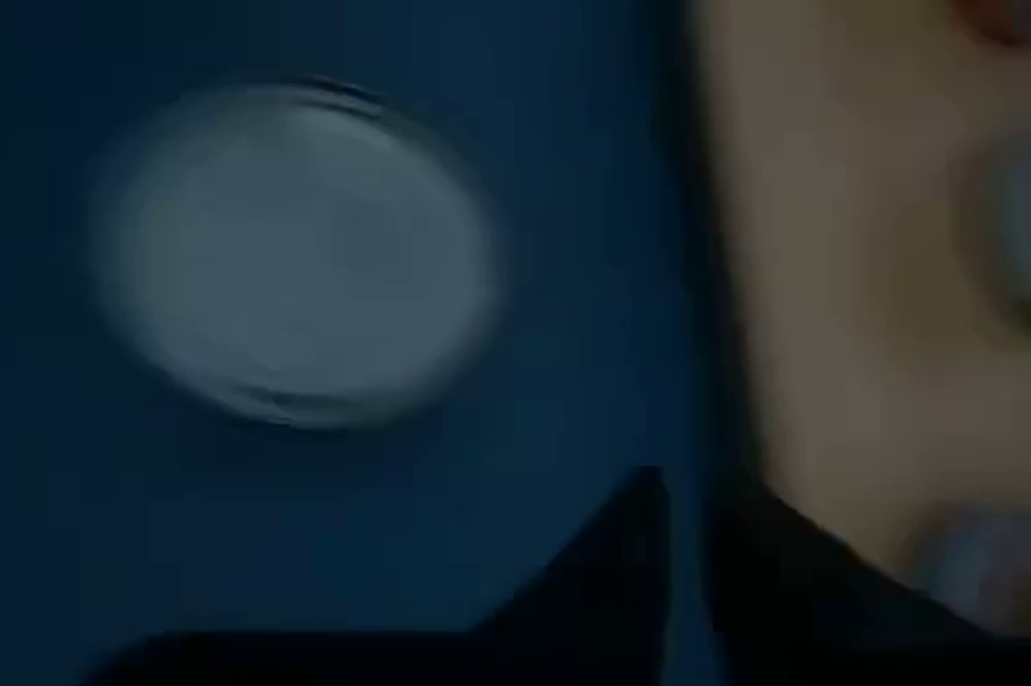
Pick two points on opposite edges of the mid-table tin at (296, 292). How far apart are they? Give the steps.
True span: about 8.6 cm
Edges: (296, 84), (296, 427)
Apparent span = 427 - 84 = 343 px
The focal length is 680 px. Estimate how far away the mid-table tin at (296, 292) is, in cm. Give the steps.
Depth = focal length * true span / apparent span = 680 * 8.6 / 343 = 17.0 cm
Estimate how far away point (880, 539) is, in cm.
20.7
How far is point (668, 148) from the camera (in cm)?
24.9
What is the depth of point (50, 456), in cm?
16.4
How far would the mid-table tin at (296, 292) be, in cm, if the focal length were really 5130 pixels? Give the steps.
Depth = focal length * true span / apparent span = 5130 * 8.6 / 343 = 128.6 cm
